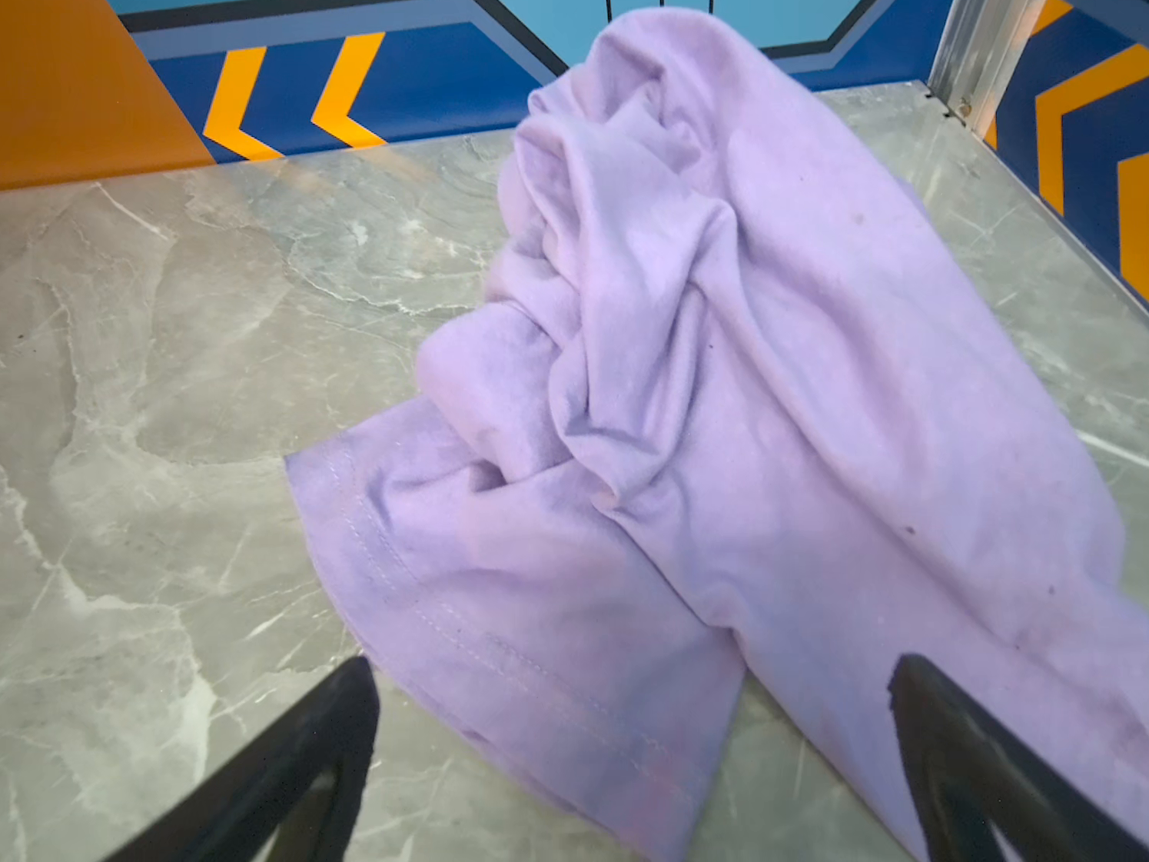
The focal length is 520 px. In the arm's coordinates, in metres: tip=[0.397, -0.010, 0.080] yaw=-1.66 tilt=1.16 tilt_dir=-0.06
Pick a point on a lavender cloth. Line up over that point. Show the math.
Lavender cloth: at (735, 450)
Spot straight below the gripper: (646, 739)
Offset right in the image ≈ 0.034 m
Offset up in the image ≈ 0.074 m
Image right, in the arm's axes = (cos(yaw), sin(yaw)) = (cos(-1.66), sin(-1.66)) = (-0.089, -0.996)
Image up, in the arm's axes = (-sin(yaw), cos(yaw)) = (0.996, -0.089)
Move = offset right · image right + offset up · image up = 0.034 · (-0.089, -0.996) + 0.074 · (0.996, -0.089) = (0.071, -0.040) m
Target = tip + move = (0.397, -0.010) + (0.071, -0.040) = (0.468, -0.050) m
Distance to move = √(0.071² + (-0.040)²) = 0.081 m
Already lined up (within 0.02 m)? 0.081 ≥ 0.02, so no
